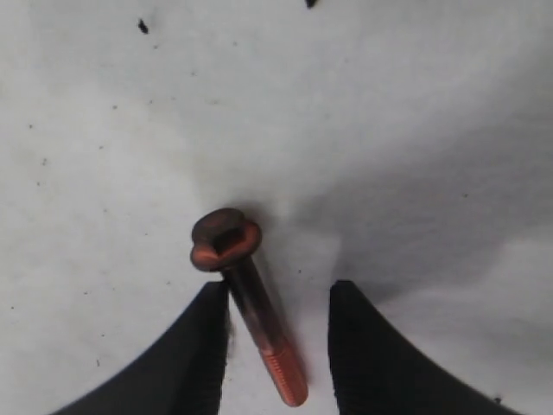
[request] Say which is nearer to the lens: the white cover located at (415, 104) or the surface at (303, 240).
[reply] The white cover located at (415, 104), by the look of it.
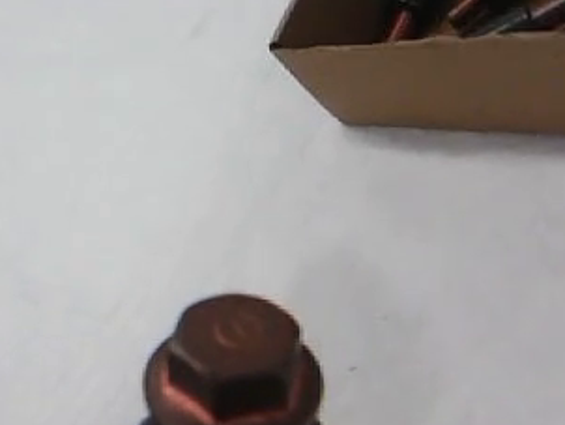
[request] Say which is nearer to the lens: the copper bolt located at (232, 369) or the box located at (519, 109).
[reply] The copper bolt, by the look of it.
